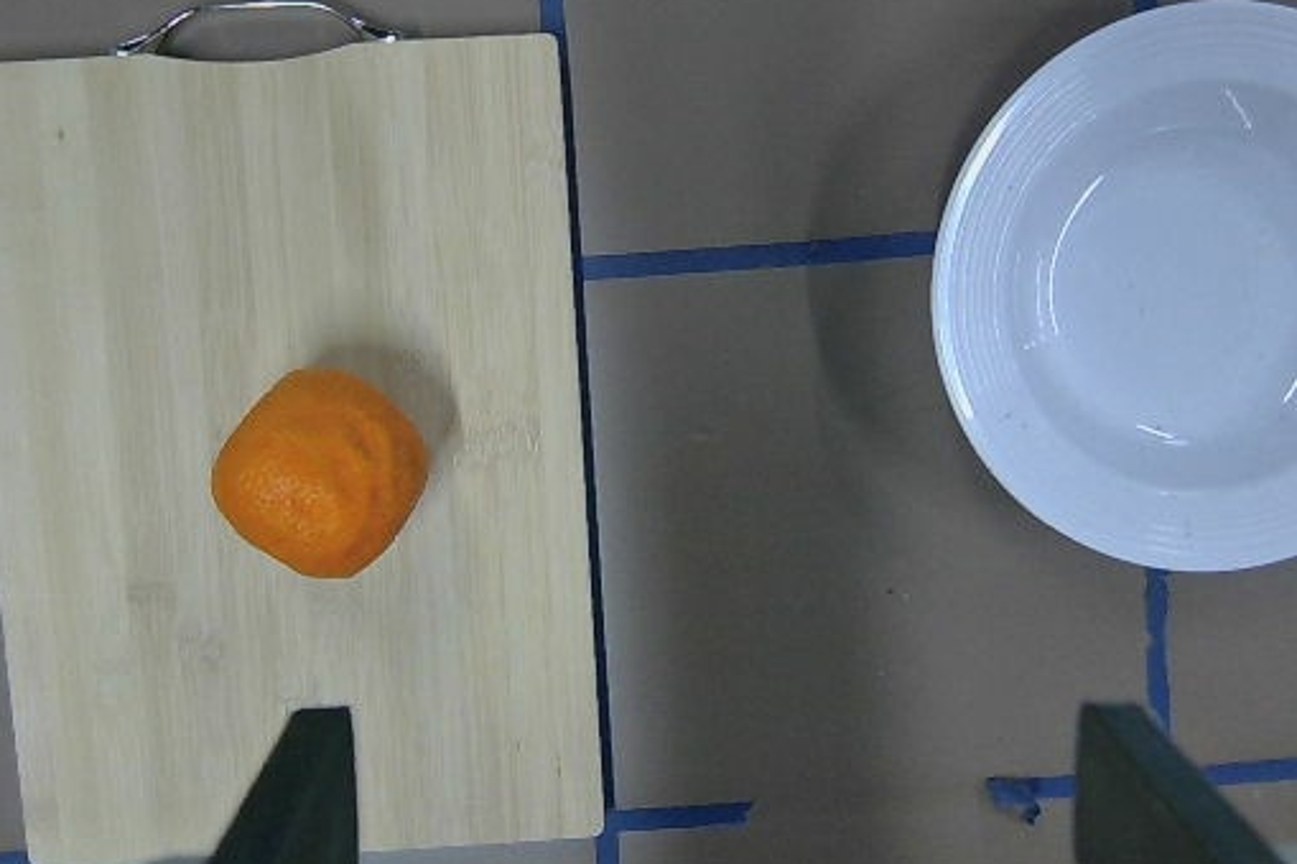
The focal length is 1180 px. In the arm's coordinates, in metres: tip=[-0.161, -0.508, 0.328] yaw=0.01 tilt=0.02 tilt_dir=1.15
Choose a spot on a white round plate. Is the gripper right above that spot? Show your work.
White round plate: at (1181, 332)
Going straight down, the gripper lands at: (637, 382)
Offset right in the image ≈ 0.225 m
Offset up in the image ≈ 0.019 m
Image right, in the arm's axes = (cos(yaw), sin(yaw)) = (cos(0.01), sin(0.01)) = (1.000, 0.010)
Image up, in the arm's axes = (-sin(yaw), cos(yaw)) = (-0.010, 1.000)
Move = offset right × image right + offset up × image up = 0.225 × (1.000, 0.010) + 0.019 × (-0.010, 1.000) = (0.225, 0.021) m
New position = tip + move = (-0.161, -0.508) + (0.225, 0.021) = (0.064, -0.487) m
Length of the move = √(0.225² + 0.021²) = 0.226 m
Lined up (within 0.02 m)? 0.226 ≥ 0.02, so no
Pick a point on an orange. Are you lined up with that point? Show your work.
Orange: at (319, 472)
Going straight down, the gripper lands at: (637, 382)
Offset right in the image ≈ -0.118 m
Offset up in the image ≈ -0.023 m
Image right, in the arm's axes = (cos(yaw), sin(yaw)) = (cos(0.01), sin(0.01)) = (1.000, 0.010)
Image up, in the arm's axes = (-sin(yaw), cos(yaw)) = (-0.010, 1.000)
Move = offset right × image right + offset up × image up = -0.118 × (1.000, 0.010) + (-0.023) × (-0.010, 1.000) = (-0.118, -0.024) m
New position = tip + move = (-0.161, -0.508) + (-0.118, -0.024) = (-0.279, -0.532) m
Length of the move = √((-0.118)² + (-0.024)²) = 0.120 m
Lined up (within 0.02 m)? 0.120 ≥ 0.02, so no
